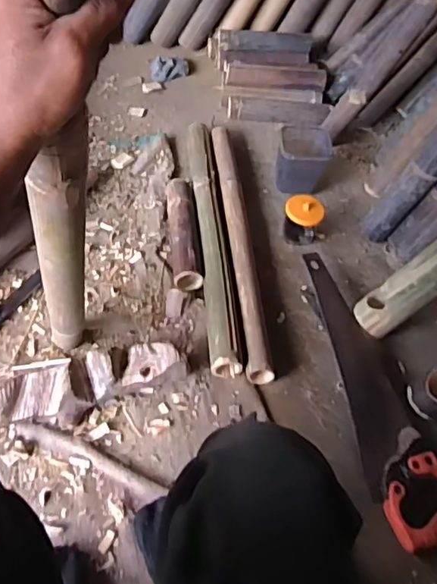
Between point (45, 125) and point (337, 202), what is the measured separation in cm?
102.5

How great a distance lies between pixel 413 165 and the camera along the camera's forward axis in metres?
1.058

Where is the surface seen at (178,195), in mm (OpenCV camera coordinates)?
(-87, -210, 1128)

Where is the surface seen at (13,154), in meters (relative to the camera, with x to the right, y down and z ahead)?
(-0.119, -0.079, 0.289)

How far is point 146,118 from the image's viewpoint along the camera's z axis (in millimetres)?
1338

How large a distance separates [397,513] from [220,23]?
1273mm

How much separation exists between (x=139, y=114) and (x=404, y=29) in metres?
0.644

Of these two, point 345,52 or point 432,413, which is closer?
point 432,413

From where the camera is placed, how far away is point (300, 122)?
4.524ft

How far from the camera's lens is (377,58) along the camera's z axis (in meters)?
1.170

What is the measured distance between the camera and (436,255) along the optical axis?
0.893m

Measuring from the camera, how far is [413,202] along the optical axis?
1.089m

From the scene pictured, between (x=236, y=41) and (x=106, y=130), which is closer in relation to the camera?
(x=106, y=130)

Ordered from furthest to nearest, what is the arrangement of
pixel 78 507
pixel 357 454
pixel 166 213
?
pixel 166 213
pixel 357 454
pixel 78 507

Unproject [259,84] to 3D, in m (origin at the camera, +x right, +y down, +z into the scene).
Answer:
(0.105, -0.538, 1.342)

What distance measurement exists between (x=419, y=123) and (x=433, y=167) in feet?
0.584

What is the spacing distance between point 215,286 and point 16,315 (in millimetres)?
370

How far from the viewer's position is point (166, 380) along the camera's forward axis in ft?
2.943

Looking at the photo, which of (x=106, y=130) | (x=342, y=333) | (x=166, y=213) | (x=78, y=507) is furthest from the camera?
(x=106, y=130)

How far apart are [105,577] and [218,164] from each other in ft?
2.715

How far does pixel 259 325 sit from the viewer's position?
97.8 cm

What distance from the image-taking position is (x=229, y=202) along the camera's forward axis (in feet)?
3.771

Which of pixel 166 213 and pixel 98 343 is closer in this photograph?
pixel 98 343
